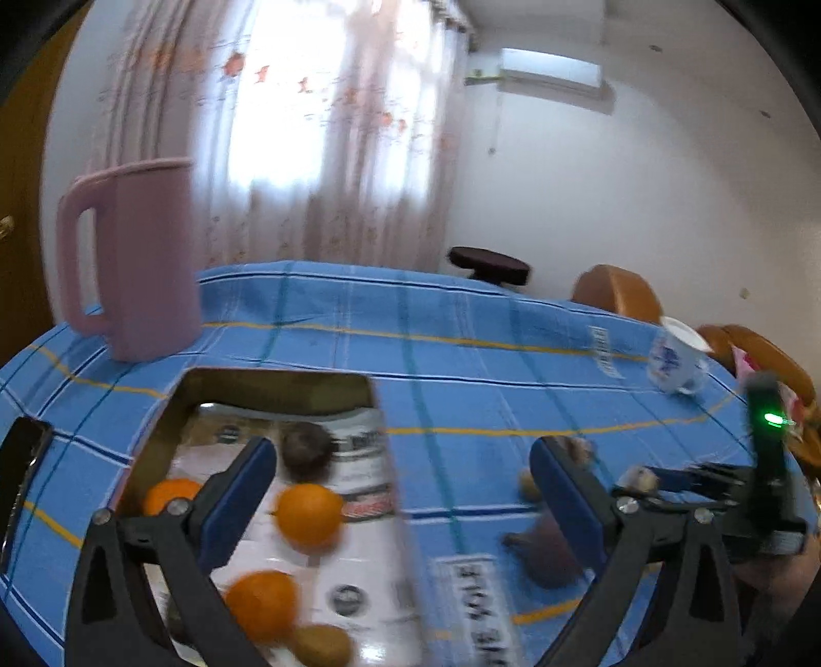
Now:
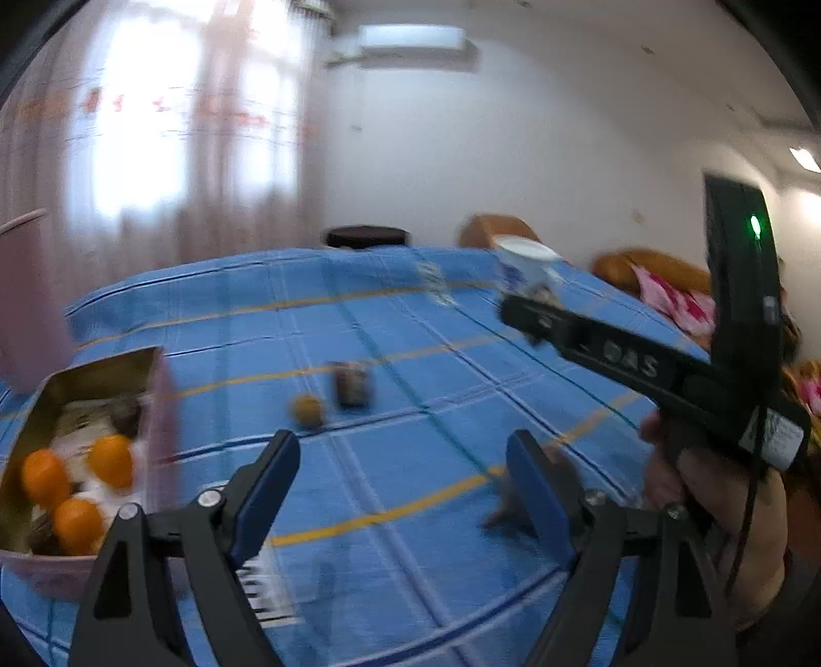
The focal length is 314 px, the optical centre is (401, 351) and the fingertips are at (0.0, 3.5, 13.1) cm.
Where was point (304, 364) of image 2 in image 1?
[512, 423]
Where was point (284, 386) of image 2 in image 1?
[498, 447]
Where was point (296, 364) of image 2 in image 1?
[506, 422]
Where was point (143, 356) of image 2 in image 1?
[350, 382]
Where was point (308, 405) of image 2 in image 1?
[529, 476]
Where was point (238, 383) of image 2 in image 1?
[447, 433]
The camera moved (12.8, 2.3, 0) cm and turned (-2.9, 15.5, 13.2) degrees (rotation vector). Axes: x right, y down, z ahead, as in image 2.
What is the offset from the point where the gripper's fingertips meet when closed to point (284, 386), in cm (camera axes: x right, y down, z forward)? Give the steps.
Same point in image 1: (498, 447)
Lens distortion: too large to triangulate
Depth ≈ 25.3 cm
Right of the camera ≈ -10.0 cm
Down from the camera ≈ 3.0 cm
Offset = (right, down, depth) - fingertips = (-10.0, 3.0, 25.3) - (0.0, 3.5, 13.1) = (-10.0, -0.5, 12.2) cm
Between the fingers? no
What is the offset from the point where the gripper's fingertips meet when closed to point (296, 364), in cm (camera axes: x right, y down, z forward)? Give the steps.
Same point in image 1: (506, 422)
Lens distortion: too large to triangulate
Depth ≈ 28.5 cm
Right of the camera ≈ -9.9 cm
Down from the camera ≈ 1.2 cm
Offset = (right, down, depth) - fingertips = (-9.9, 1.2, 28.5) - (0.0, 3.5, 13.1) = (-9.9, -2.3, 15.4) cm
Between the fingers? no
